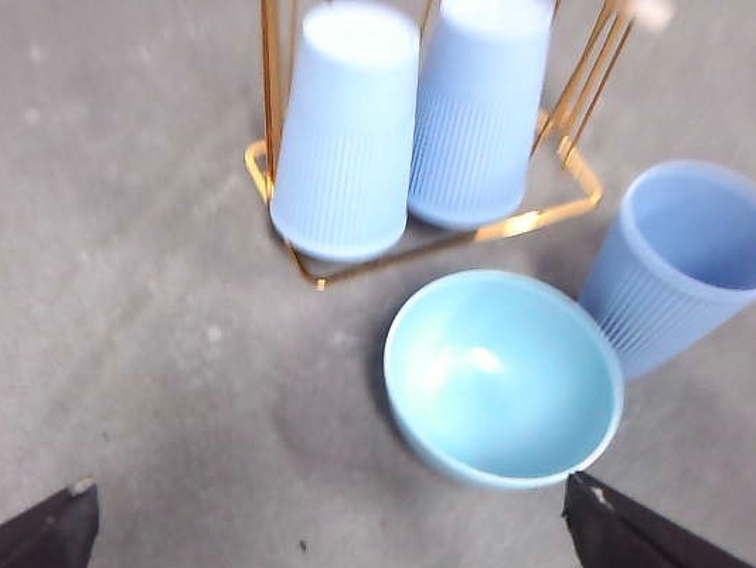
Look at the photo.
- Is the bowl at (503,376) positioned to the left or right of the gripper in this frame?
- right
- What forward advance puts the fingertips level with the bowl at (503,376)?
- 241 millimeters
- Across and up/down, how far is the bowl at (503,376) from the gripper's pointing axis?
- right: 98 millimeters and down: 80 millimeters
